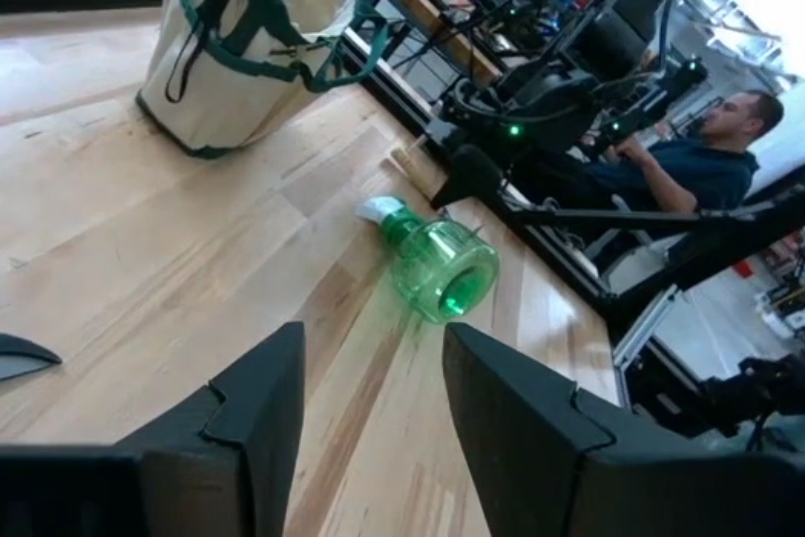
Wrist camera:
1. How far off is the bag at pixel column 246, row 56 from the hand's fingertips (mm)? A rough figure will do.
~307mm
